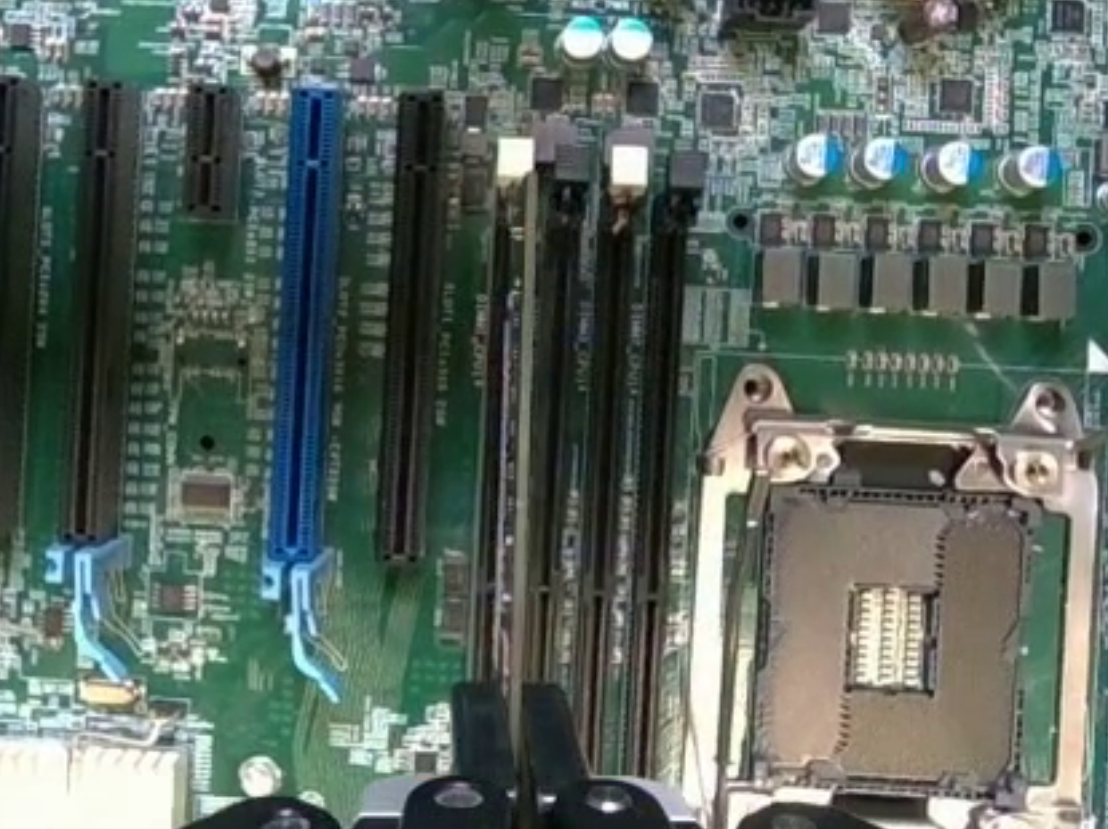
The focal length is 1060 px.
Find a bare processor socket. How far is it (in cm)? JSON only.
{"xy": [897, 597], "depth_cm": 20.4}
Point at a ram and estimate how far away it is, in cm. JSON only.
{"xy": [509, 442], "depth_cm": 20.6}
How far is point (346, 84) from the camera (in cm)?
21.1
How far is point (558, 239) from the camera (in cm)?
20.5
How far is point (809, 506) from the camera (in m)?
0.204
